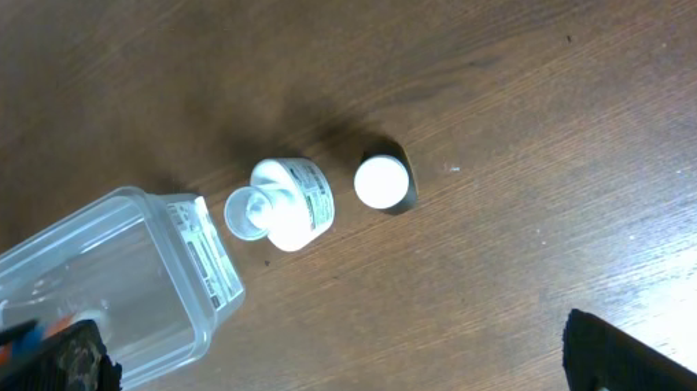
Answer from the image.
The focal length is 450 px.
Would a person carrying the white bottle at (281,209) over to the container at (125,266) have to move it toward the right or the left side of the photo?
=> left
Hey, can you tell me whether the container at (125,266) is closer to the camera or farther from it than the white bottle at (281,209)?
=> farther
